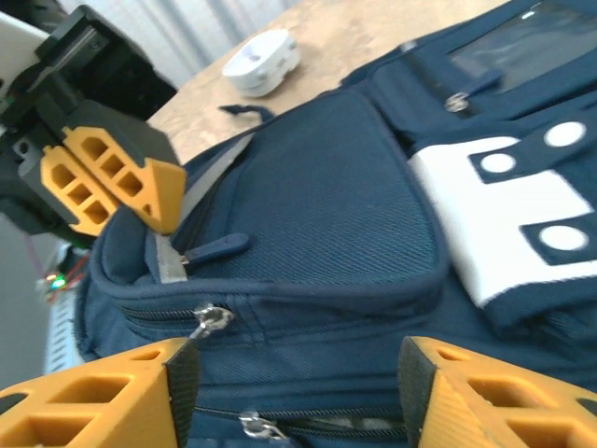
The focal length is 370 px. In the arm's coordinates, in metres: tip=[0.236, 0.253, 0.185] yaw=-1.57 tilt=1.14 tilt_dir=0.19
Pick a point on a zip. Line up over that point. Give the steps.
Zip: pixel (276, 425)
Spot straight below the gripper: (344, 387)
Offset right in the picture: about -0.026 m
Offset up in the picture: about -0.009 m
Picture right, in the arm's axes = (cos(yaw), sin(yaw)) = (cos(-1.57), sin(-1.57)) = (0.001, -1.000)
Picture up, in the arm's axes = (-sin(yaw), cos(yaw)) = (1.000, 0.001)
Move = offset right * picture right + offset up * picture up = -0.026 * (0.001, -1.000) + (-0.009) * (1.000, 0.001) = (-0.009, 0.026) m
New position = tip + move = (0.236, 0.253) + (-0.009, 0.026) = (0.227, 0.279) m
Distance to move = sqrt((-0.009)^2 + 0.026^2) = 0.028 m
Lined up to begin with (within 0.02 m)? 0.028 >= 0.02, so no
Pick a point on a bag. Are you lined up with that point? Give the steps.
Bag: pixel (523, 58)
Spot straight below the gripper: (344, 387)
Offset right in the picture: about 0.126 m
Offset up in the picture: about 0.209 m
Picture right, in the arm's axes = (cos(yaw), sin(yaw)) = (cos(-1.57), sin(-1.57)) = (0.001, -1.000)
Picture up, in the arm's axes = (-sin(yaw), cos(yaw)) = (1.000, 0.001)
Move = offset right * picture right + offset up * picture up = 0.126 * (0.001, -1.000) + 0.209 * (1.000, 0.001) = (0.209, -0.126) m
New position = tip + move = (0.236, 0.253) + (0.209, -0.126) = (0.445, 0.127) m
Distance to move = sqrt(0.209^2 + (-0.126)^2) = 0.244 m
Lined up (within 0.02 m)? 0.244 >= 0.02, so no
